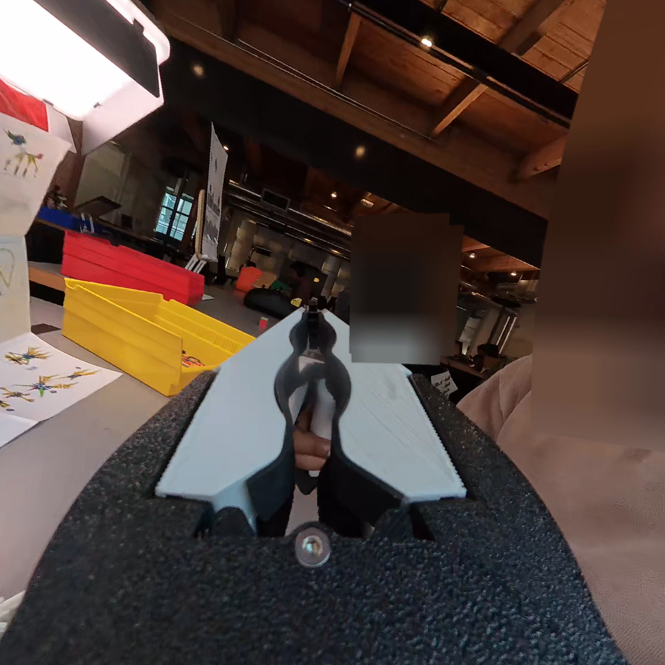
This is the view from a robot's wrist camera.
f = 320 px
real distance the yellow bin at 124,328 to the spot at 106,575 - 54 cm
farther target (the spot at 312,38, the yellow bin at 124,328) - The spot at 312,38
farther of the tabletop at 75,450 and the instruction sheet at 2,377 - The instruction sheet
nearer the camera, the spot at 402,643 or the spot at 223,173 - The spot at 402,643
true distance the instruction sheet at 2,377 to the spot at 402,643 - 53 cm
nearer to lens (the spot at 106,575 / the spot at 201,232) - The spot at 106,575
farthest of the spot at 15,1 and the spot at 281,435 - The spot at 15,1
